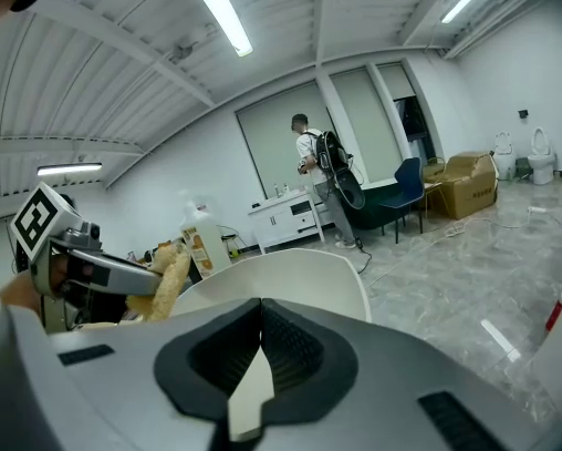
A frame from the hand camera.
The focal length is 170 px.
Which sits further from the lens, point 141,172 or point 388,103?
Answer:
point 141,172
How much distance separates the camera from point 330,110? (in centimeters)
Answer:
248 cm
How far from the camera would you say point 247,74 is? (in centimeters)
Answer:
211 cm
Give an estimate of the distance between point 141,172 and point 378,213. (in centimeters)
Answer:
475 cm
